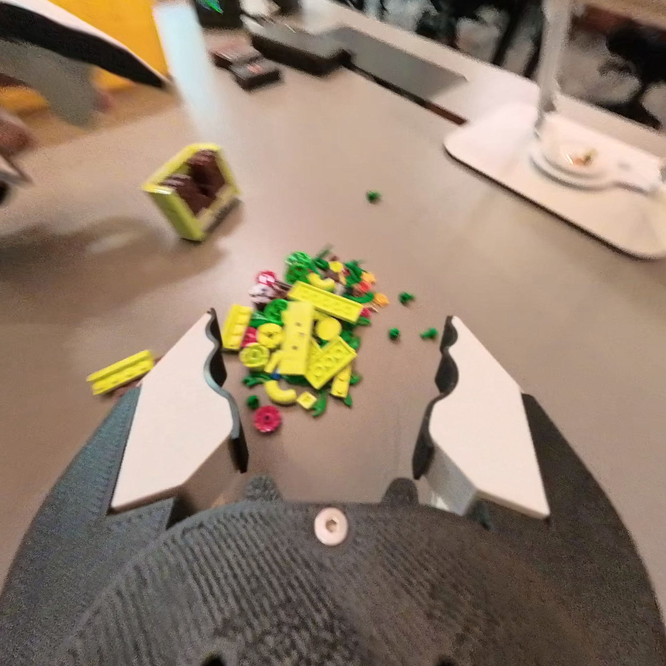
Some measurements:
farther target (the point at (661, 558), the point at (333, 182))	point at (333, 182)
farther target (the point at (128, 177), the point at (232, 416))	point at (128, 177)
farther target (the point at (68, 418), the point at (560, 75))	point at (560, 75)
